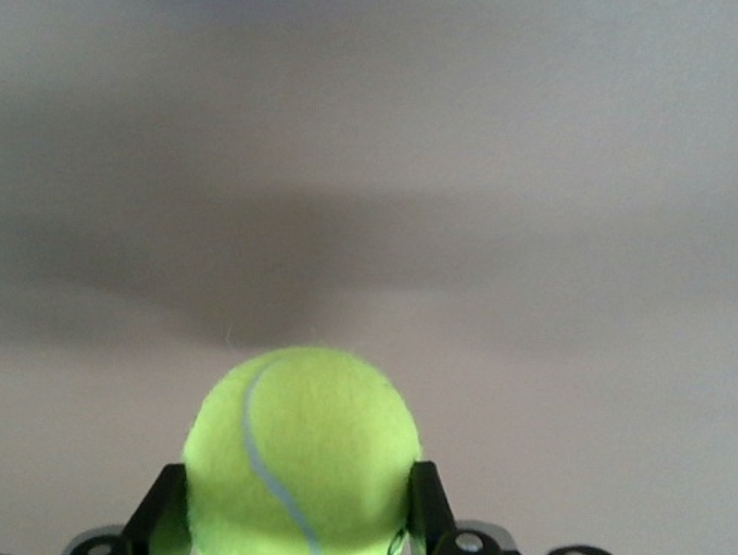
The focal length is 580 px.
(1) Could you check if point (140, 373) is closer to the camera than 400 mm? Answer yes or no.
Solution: Yes
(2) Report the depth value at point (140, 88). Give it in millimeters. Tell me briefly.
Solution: Point (140, 88) is at a depth of 203 mm.
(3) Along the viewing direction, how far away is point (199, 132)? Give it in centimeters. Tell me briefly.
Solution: In this image, the depth of point (199, 132) is roughly 21.4 cm.
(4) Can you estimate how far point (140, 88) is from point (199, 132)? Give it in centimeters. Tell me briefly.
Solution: The distance from point (199, 132) to point (140, 88) is 2.5 cm.
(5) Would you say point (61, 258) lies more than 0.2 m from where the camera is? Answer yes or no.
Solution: Yes
